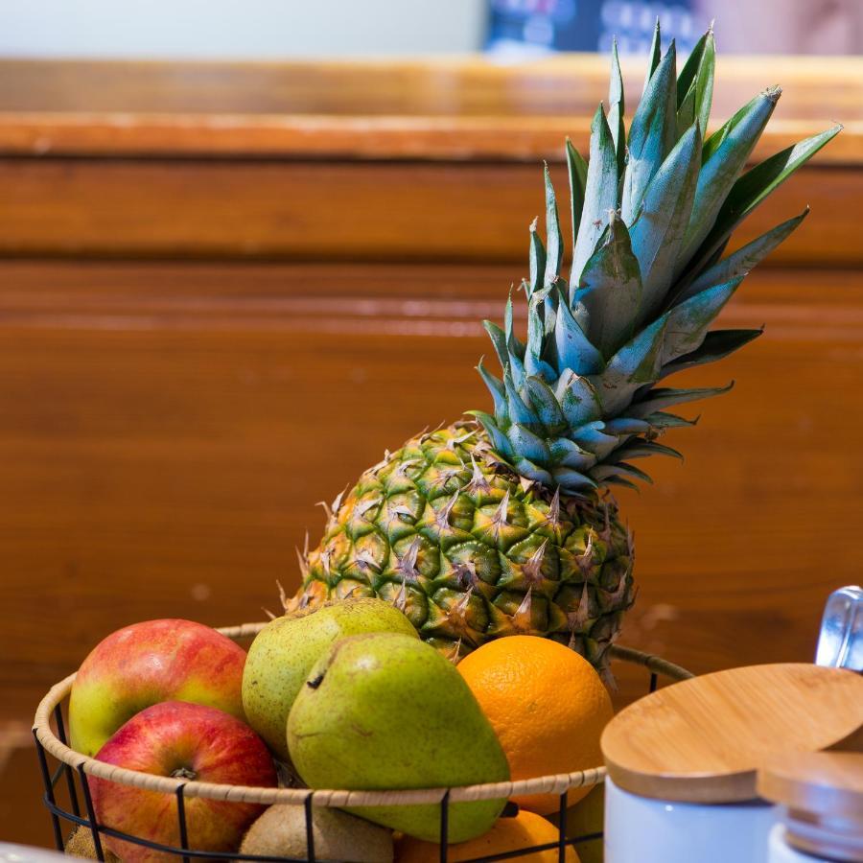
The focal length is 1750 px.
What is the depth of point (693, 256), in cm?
82.3
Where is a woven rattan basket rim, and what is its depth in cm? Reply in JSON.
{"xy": [325, 796], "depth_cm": 66.0}
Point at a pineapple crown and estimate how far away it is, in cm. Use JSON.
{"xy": [634, 279], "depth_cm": 79.0}
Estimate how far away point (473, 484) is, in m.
0.847
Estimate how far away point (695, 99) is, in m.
0.798
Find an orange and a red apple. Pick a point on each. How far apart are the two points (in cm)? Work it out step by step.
Orange: at (540, 709), depth ≈ 72.8 cm
Red apple: at (151, 676), depth ≈ 76.4 cm
Gap across the image ≈ 16.8 cm
Depth gap = 76.4 − 72.8 = 3.6 cm
Straight-line distance = √(gap across the image² + depth gap²) = √(16.8² + 3.6²) = 17.2 cm
